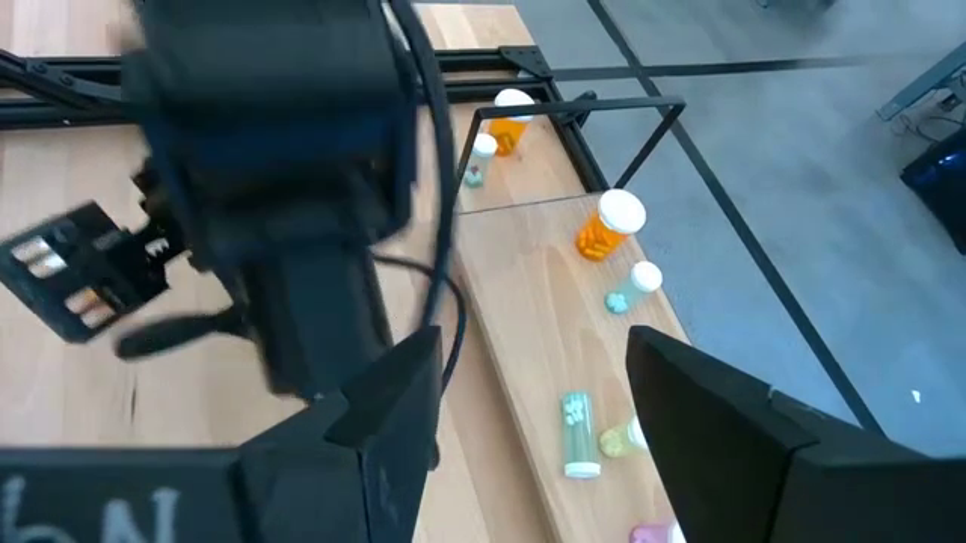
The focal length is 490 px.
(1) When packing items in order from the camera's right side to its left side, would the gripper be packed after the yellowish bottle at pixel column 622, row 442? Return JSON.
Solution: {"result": "yes"}
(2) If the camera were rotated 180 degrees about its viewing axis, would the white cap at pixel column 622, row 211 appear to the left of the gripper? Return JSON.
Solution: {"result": "yes"}
